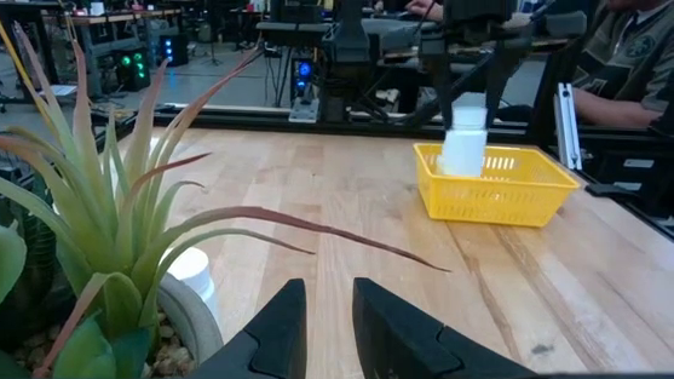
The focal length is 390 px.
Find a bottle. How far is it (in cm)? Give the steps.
Position in the image: (460, 161)
Opposite edges: (446, 138), (485, 144)
Apparent span = sqrt((485 - 446)^2 + (144 - 138)^2) = 39 px
Physical span: about 4.1 cm
Distance = focal length * physical span / apparent span = 390 * 4.1 / 39 = 41.0 cm
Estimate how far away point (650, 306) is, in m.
0.318
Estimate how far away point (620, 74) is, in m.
0.870
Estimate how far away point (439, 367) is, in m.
0.059
